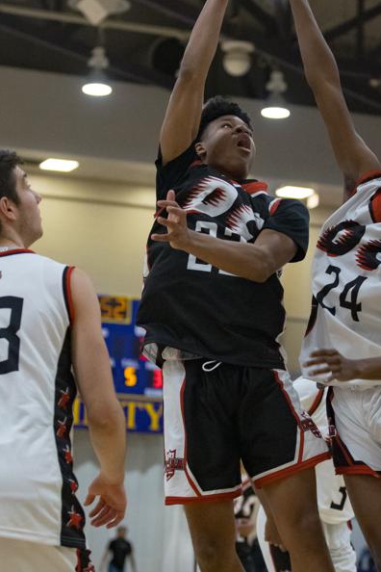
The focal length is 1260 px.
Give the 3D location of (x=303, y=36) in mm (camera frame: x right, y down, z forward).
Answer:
(459, -1014, 5094)

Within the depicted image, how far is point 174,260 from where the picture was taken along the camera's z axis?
462 centimetres

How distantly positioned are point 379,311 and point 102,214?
72.8ft

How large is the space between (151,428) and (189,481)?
18.7 metres

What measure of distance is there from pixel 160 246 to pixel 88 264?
21.6 m

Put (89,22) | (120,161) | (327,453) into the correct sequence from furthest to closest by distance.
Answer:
(120,161) → (89,22) → (327,453)

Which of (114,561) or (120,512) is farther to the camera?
(114,561)

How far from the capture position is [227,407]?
4421 millimetres

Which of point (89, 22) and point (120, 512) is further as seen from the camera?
point (89, 22)

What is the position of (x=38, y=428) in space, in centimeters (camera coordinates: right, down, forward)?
(-42, 39, 348)

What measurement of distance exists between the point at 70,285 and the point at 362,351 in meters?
1.32

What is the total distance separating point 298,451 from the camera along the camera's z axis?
4.33 meters

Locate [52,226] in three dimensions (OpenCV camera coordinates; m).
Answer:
(-2.85, -1.22, 26.05)

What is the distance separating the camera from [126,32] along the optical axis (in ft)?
84.3

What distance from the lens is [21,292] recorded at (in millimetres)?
3611

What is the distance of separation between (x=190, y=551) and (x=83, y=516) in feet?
67.6

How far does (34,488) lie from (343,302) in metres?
1.62

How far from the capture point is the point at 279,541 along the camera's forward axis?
208 inches

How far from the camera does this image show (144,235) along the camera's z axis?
89.1 ft

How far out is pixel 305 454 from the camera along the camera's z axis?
14.2ft

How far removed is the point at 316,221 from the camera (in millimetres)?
27431

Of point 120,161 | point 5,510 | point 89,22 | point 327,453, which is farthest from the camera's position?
point 120,161

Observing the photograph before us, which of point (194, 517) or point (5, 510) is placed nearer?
point (5, 510)
